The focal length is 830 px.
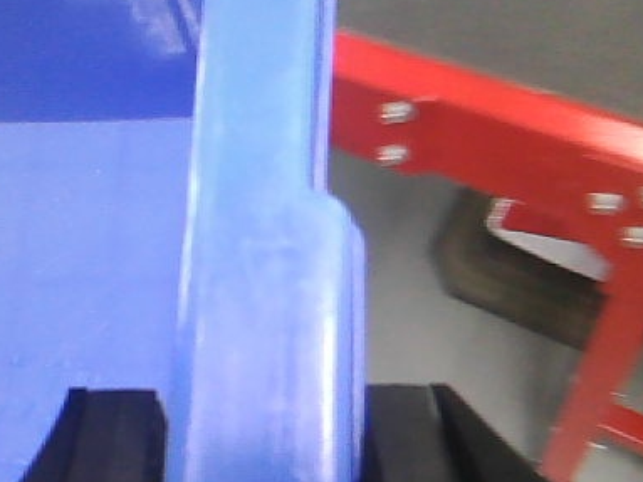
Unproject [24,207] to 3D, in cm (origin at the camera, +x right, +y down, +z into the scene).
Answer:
(-10.7, -1.2, 29.2)

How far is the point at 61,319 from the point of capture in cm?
27.7

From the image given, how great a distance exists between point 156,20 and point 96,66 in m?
0.03

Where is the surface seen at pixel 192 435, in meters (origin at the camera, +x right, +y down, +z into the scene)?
(-0.013, 0.020, 0.086)

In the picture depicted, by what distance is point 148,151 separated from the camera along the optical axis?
0.30 metres

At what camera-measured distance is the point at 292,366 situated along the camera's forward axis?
8.9 centimetres

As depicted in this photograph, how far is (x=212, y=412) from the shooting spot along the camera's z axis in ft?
0.28

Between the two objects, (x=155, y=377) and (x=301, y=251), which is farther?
(x=155, y=377)

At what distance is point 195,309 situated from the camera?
3.58 inches

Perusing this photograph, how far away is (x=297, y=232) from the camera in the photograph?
9.5 cm

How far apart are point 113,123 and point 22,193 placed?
0.04 meters

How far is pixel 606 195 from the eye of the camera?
1.907 ft

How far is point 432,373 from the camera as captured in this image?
5.114 feet

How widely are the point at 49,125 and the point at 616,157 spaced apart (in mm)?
391

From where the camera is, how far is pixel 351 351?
0.09 metres

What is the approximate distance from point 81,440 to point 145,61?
201 millimetres

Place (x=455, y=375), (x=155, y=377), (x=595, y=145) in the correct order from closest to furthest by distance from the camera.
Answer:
(x=155, y=377) < (x=595, y=145) < (x=455, y=375)

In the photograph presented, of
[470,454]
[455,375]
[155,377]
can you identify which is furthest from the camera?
[455,375]

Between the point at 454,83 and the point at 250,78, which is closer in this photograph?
the point at 250,78

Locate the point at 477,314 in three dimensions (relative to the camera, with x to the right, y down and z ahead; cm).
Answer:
(29.3, 13.9, 160.5)

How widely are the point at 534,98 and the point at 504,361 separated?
105.4cm

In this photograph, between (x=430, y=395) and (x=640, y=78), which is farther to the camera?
(x=640, y=78)

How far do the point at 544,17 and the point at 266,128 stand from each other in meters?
0.55
